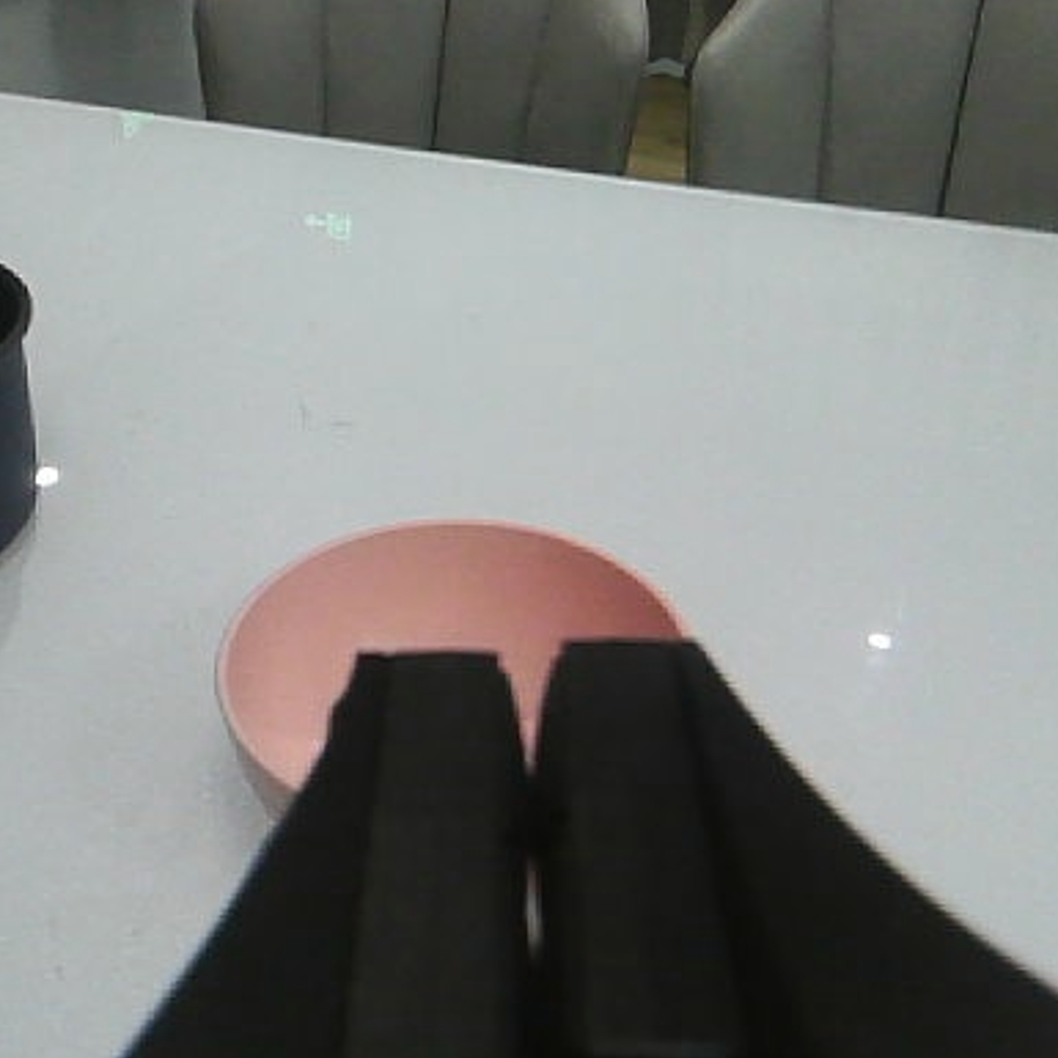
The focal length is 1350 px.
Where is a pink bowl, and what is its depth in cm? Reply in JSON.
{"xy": [479, 586], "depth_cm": 44.8}
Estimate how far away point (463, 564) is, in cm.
44.7
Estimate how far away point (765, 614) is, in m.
0.503
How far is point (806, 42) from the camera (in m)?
1.250
